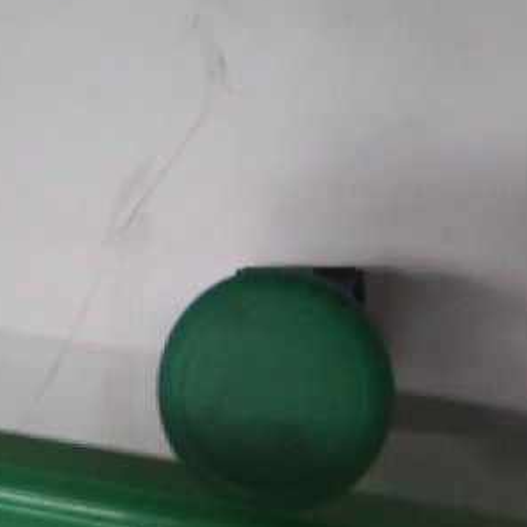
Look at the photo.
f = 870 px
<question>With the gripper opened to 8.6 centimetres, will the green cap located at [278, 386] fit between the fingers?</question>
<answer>yes</answer>
